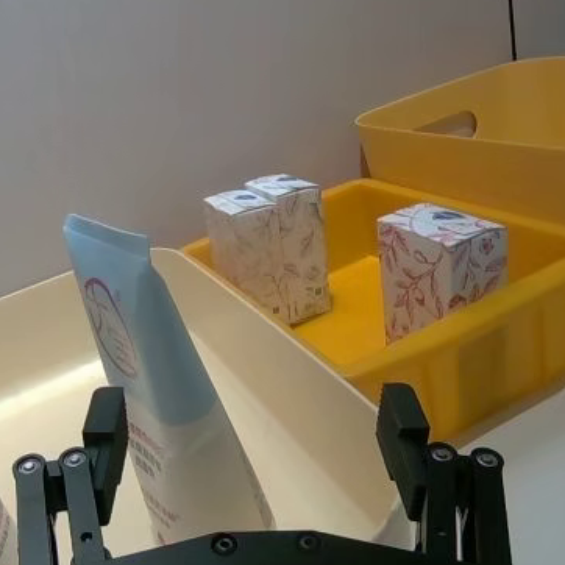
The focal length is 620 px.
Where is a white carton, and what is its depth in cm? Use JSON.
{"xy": [444, 256], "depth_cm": 29.0}
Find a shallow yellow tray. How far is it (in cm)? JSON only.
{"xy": [13, 366], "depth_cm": 46.4}
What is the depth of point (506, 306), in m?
0.29
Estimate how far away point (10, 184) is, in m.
0.44
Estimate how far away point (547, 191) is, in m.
0.35
